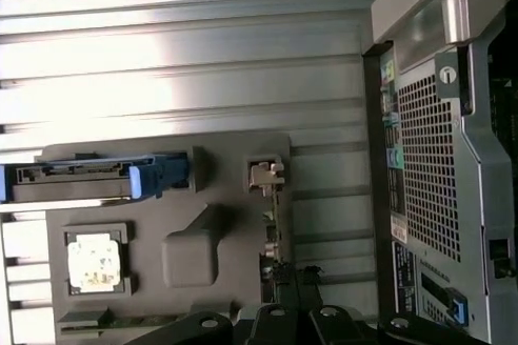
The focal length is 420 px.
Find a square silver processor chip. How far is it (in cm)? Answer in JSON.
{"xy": [94, 254], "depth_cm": 35.0}
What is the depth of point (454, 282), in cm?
24.3
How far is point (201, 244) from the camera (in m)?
0.227
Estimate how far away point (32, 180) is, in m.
0.217
